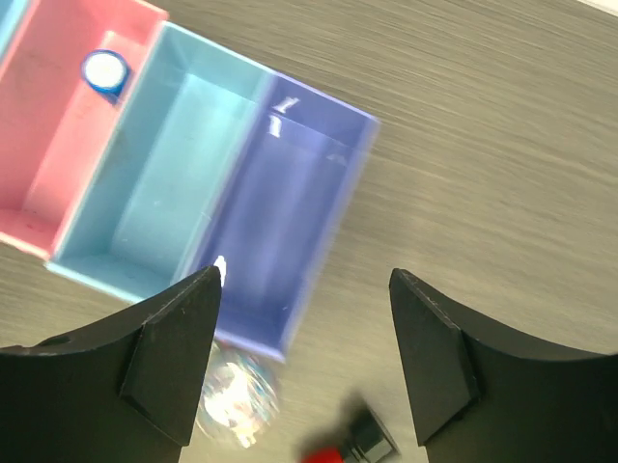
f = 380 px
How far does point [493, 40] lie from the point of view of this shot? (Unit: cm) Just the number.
33.3
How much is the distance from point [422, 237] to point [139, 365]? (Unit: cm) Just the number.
27.4
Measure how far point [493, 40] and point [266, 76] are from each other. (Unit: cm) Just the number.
22.3
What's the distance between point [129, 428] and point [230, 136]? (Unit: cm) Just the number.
25.5
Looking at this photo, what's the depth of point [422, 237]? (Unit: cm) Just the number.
32.1
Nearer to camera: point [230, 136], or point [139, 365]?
point [139, 365]
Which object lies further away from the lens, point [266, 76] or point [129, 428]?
point [266, 76]
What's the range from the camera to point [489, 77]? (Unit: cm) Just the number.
33.1
